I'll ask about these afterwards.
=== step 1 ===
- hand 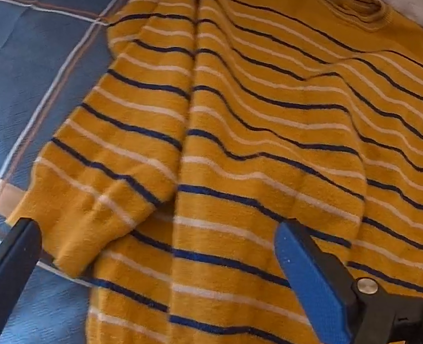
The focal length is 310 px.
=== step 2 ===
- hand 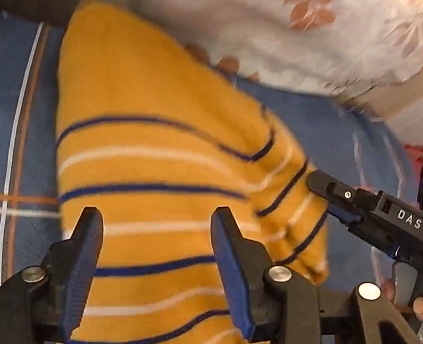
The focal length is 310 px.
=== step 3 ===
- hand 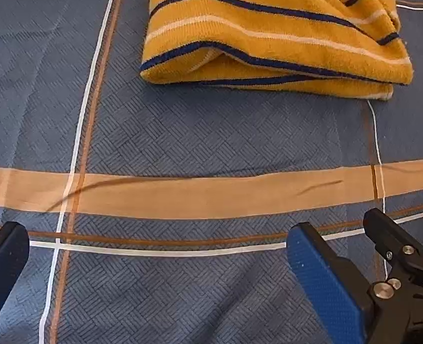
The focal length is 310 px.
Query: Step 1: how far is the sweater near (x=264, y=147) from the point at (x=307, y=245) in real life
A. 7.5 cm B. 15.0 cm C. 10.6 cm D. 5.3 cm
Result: B.
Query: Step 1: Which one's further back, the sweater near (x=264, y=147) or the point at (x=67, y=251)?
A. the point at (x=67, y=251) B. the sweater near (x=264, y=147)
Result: B.
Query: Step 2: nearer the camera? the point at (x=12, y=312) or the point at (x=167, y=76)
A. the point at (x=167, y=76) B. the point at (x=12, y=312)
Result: B.
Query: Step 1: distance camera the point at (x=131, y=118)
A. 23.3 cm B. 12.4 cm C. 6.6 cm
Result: A.
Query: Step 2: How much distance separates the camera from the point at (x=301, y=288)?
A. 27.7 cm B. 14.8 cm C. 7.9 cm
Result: C.
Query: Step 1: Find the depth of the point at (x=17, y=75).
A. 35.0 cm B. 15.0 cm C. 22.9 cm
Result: C.
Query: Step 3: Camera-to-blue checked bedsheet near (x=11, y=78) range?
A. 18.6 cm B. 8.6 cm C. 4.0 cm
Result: A.
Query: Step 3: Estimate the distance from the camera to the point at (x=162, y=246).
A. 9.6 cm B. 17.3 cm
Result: B.
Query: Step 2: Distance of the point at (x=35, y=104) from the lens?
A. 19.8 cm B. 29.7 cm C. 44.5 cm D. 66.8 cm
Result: A.
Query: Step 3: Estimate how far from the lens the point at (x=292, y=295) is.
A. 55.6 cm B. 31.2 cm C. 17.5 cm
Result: C.
